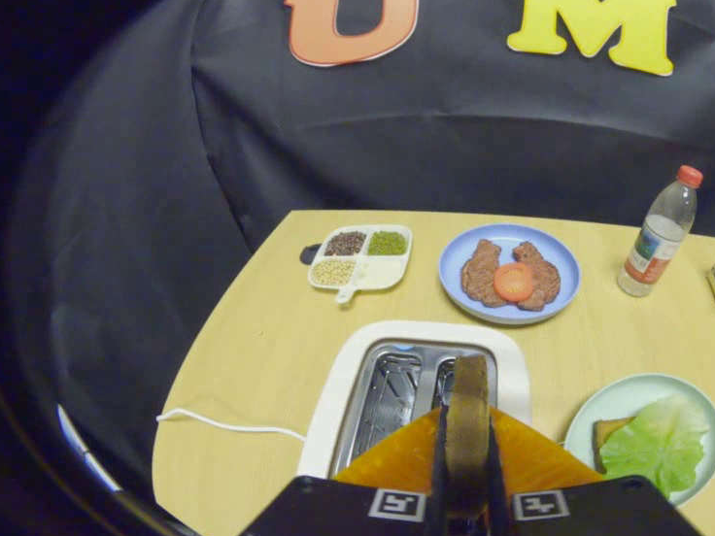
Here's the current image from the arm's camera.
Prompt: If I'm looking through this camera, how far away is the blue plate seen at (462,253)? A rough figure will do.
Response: Roughly 45 cm.

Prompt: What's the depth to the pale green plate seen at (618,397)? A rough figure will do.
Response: Roughly 22 cm.

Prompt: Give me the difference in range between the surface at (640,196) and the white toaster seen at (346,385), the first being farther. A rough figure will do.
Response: Roughly 30 cm.

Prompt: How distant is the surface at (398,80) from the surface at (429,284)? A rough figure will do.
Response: Roughly 47 cm.

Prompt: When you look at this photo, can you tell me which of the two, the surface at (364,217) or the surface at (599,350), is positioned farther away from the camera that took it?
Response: The surface at (364,217).

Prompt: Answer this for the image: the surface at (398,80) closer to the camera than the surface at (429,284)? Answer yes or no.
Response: No.

